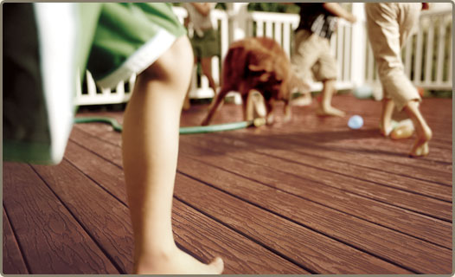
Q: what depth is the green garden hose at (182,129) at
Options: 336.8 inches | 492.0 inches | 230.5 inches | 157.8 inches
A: 157.8 inches
